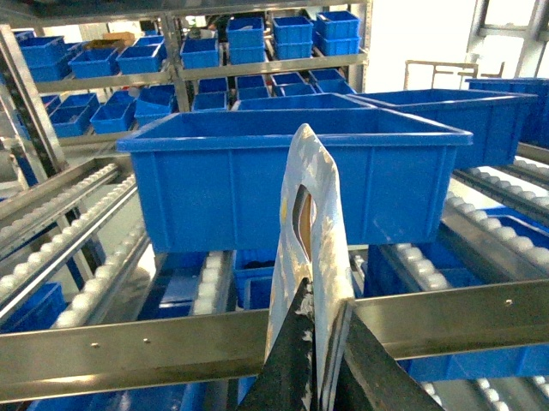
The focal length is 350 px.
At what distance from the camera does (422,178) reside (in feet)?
1.649

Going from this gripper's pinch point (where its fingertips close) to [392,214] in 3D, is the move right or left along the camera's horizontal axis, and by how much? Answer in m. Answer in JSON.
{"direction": "right", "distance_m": 0.156}

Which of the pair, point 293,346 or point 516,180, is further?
point 516,180

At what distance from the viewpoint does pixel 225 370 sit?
1.293 ft

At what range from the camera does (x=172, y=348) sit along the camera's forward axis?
392 millimetres

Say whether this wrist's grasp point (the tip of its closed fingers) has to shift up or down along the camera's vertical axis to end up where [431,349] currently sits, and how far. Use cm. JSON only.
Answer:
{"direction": "down", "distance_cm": 14.1}

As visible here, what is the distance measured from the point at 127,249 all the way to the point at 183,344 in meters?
0.278

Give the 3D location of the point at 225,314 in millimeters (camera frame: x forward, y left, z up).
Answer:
(400, 67, -118)

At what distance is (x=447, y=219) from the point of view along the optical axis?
1.942 feet

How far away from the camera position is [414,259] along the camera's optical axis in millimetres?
508

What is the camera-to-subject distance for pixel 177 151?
467 millimetres

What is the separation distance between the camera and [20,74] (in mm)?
912

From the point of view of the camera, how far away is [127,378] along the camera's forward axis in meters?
0.385

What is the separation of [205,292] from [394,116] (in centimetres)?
51.8

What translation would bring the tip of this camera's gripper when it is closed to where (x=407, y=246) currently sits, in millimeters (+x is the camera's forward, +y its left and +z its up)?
(445, -186, -30)

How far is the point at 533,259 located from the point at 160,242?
0.544m

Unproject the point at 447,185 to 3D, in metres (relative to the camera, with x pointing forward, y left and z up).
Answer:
(0.512, -0.242, 0.040)

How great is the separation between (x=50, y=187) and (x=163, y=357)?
2.681 feet

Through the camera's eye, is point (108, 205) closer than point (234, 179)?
No

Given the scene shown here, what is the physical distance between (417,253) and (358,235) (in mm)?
90

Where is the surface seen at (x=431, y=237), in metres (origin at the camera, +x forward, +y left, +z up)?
(0.544, -0.232, -0.039)

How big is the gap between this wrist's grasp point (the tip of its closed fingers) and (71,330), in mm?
400

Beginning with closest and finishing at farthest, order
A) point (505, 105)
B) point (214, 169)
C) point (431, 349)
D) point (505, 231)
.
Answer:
point (431, 349), point (214, 169), point (505, 231), point (505, 105)

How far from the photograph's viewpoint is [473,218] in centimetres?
62.2

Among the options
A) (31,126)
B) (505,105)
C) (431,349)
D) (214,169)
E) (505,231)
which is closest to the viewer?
(431,349)

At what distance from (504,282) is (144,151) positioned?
50.0 centimetres
